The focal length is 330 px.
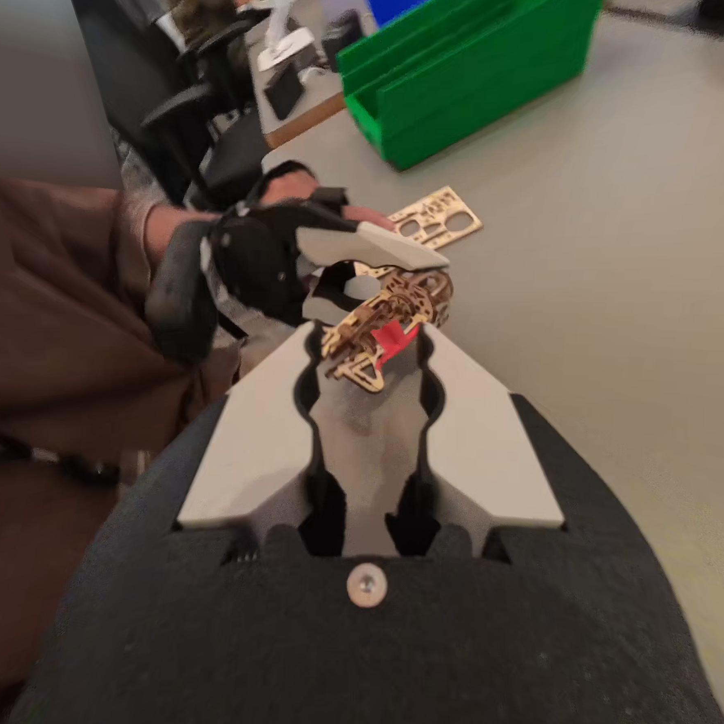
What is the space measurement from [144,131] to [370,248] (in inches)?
41.76

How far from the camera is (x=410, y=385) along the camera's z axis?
0.941 feet

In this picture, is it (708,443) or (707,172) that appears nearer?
(708,443)

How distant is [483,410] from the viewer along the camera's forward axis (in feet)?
0.282

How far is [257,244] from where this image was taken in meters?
0.220

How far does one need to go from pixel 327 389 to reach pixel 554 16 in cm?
47.9

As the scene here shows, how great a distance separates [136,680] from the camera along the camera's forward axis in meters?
0.042

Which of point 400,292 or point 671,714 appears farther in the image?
point 400,292

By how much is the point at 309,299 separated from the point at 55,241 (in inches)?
9.10

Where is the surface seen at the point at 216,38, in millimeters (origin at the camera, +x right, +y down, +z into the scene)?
(-504, -1131, 1155)

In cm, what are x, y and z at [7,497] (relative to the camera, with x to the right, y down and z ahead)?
(-23.1, 8.8, 22.6)

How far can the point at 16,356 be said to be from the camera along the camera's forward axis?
0.800ft

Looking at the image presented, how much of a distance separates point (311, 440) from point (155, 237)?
1.150ft

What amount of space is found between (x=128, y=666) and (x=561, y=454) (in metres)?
0.083

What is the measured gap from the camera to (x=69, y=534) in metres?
0.243

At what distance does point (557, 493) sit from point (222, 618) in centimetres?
6.3

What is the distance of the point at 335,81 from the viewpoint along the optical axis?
2.231 ft

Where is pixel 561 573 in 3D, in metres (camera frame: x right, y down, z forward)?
(0.033, 0.035, 0.054)

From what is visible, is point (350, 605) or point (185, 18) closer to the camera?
point (350, 605)

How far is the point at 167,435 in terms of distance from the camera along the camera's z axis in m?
0.332

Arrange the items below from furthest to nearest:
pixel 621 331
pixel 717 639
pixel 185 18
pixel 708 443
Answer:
pixel 185 18 > pixel 621 331 > pixel 708 443 > pixel 717 639

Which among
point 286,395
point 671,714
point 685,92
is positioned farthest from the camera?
point 685,92

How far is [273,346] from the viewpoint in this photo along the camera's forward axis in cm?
39.7
